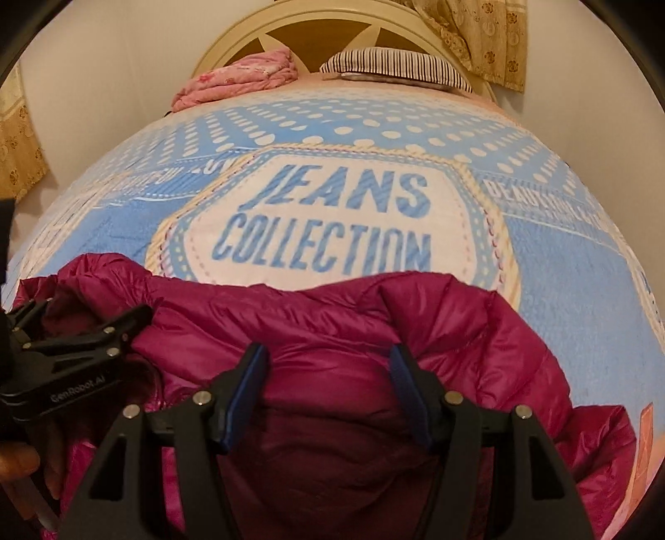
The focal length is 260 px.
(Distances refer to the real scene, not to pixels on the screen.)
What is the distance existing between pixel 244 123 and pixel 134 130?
1812 mm

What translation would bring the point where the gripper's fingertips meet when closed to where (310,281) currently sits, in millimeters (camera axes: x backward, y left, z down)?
(-44, 11, -38)

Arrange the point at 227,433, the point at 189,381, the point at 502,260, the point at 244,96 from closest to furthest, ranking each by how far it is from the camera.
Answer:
the point at 227,433, the point at 189,381, the point at 502,260, the point at 244,96

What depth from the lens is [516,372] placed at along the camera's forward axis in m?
0.094

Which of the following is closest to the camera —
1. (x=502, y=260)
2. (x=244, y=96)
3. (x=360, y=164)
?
(x=502, y=260)

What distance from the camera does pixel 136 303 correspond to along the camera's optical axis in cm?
14.2

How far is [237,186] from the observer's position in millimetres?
258

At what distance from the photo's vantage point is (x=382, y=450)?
3.46 inches

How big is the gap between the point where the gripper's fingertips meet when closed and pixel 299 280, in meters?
0.063

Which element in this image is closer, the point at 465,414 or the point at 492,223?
the point at 465,414

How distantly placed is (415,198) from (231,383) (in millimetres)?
223

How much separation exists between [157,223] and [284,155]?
0.180 metres

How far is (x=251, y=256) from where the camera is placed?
191 millimetres

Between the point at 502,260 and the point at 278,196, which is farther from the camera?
the point at 278,196

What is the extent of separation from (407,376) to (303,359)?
0.159ft

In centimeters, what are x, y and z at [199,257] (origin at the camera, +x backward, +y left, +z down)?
(-19.4, 10.5, -2.2)

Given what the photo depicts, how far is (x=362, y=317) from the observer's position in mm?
124

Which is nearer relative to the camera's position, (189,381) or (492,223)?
(189,381)

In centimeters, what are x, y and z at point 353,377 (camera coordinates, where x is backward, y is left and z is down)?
(-10.6, -1.2, 4.1)

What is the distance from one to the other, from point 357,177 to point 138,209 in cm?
27.9

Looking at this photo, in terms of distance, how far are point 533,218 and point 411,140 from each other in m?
0.215

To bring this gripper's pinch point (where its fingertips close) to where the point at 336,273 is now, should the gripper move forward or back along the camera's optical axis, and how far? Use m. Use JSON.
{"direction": "forward", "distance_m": 0.047}

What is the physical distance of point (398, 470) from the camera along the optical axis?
0.271 feet

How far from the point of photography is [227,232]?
0.687 feet

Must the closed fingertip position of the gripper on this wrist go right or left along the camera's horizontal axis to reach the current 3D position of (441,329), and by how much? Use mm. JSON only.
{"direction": "right", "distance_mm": 58}

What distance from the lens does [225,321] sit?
12.6 cm

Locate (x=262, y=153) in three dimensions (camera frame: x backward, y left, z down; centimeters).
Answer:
(-30.9, 8.5, -17.7)
